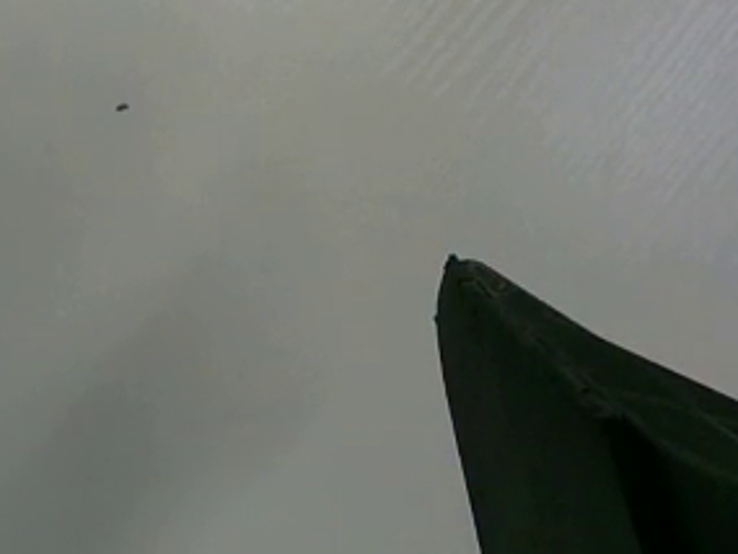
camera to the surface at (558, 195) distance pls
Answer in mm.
Roughly 313 mm from the viewpoint.
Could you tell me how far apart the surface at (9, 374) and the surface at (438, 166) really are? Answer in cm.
14.1 cm or so.
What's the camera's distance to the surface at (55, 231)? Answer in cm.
28.5 cm or so.
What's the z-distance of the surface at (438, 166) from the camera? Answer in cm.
Somewhere near 30.3 cm.
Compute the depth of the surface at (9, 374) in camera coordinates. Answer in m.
That's 0.294 m.
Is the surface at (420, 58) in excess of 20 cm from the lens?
yes
